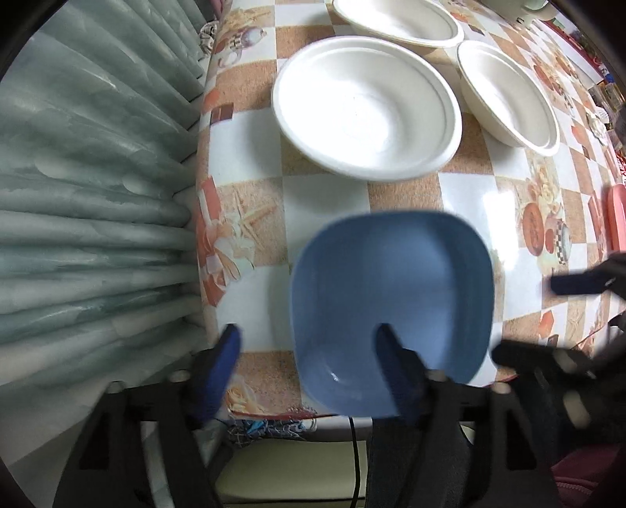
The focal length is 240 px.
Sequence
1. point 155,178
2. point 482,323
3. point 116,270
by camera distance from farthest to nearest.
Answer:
point 155,178, point 116,270, point 482,323

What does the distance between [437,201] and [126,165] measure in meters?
0.633

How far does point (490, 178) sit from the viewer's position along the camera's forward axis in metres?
0.131

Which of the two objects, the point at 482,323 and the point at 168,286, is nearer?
the point at 482,323

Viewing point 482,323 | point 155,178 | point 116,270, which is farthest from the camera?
point 155,178

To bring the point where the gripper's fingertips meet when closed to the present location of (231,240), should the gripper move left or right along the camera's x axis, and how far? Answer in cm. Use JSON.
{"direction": "left", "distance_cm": 5.0}

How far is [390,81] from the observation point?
0.436 feet

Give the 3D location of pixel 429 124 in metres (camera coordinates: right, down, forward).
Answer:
(0.082, -0.095, 0.126)

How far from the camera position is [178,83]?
56.7 cm

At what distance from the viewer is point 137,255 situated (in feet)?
1.580

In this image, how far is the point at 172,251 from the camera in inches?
24.27

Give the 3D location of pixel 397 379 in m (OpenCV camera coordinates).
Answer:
(0.034, 0.043, 0.078)

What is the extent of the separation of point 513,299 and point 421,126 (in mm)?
144

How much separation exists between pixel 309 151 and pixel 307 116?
0.049 m

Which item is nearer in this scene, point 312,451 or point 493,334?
point 493,334

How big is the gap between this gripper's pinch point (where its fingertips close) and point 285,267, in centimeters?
4.1

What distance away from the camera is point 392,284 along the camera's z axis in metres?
0.140

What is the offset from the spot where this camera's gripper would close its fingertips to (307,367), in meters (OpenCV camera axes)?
(0.000, 0.028, 0.008)

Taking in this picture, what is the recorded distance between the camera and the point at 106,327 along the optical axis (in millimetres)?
351

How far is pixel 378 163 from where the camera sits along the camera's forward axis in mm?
140

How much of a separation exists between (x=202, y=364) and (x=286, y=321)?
0.252 ft

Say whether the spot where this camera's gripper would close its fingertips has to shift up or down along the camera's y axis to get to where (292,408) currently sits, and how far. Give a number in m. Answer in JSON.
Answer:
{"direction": "down", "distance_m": 0.069}

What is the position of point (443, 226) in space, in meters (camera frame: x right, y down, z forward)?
(0.081, -0.024, 0.125)

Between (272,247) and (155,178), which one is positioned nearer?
(272,247)

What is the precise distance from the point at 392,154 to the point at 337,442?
2.619 feet

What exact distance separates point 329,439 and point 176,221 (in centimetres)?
87.5

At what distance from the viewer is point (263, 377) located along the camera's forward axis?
15.5 centimetres
